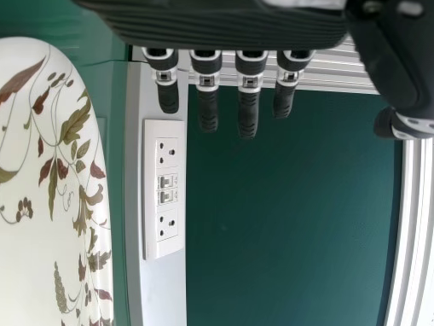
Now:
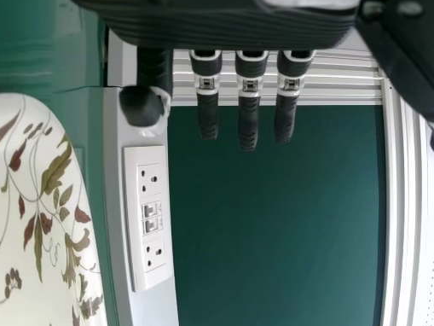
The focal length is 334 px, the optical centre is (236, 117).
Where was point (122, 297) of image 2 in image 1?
[132, 263]
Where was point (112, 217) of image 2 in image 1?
[129, 185]
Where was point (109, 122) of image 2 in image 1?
[132, 94]
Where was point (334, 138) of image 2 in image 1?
[351, 126]
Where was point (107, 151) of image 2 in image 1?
[128, 122]
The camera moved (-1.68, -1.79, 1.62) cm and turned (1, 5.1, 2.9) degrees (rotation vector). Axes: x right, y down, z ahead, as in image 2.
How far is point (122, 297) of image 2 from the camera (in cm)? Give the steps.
In image 1: (132, 263)
Lens distortion: too large to triangulate
Depth by eye ≈ 33.7 cm
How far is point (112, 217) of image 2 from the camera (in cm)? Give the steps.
In image 1: (129, 185)
Lens distortion: too large to triangulate
Depth by eye ≈ 34.7 cm
